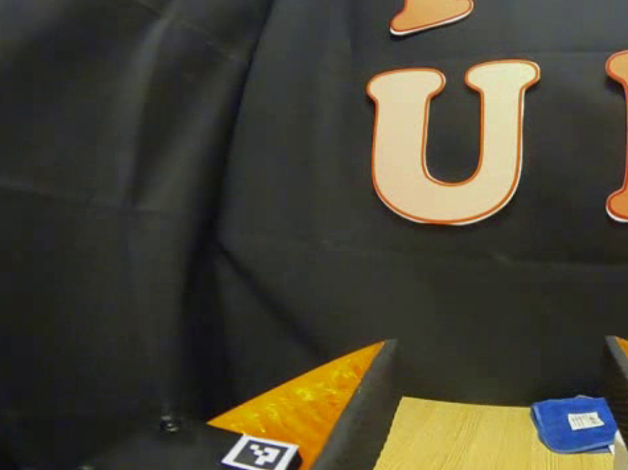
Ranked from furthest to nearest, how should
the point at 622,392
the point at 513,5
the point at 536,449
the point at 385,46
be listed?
the point at 385,46, the point at 513,5, the point at 536,449, the point at 622,392

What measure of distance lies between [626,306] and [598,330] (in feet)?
0.20

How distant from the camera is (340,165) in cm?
79.4

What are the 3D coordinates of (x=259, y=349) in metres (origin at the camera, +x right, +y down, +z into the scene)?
(-0.132, 0.270, 0.874)

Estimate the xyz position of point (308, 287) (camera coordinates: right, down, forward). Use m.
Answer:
(-0.015, 0.113, 0.824)

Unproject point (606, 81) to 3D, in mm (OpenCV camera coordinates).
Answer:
(446, -273, 502)

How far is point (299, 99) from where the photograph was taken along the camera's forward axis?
875 mm

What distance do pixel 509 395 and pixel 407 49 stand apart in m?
0.77

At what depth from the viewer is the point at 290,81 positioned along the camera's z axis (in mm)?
893

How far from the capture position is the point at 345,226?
773 millimetres

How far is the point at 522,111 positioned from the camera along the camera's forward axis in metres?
0.59

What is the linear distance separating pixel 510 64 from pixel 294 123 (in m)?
0.46

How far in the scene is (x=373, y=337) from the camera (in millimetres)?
753

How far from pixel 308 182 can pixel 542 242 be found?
0.46 m

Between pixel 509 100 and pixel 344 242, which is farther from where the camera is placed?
pixel 344 242

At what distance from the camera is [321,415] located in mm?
117

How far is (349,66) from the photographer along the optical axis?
0.84 m

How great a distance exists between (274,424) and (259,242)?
2.510 ft

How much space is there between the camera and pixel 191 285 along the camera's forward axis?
30.99 inches

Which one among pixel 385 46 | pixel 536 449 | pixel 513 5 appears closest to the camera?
pixel 536 449

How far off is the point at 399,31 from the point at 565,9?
351mm

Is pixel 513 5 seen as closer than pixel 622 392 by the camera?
No

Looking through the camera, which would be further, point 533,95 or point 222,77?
point 222,77
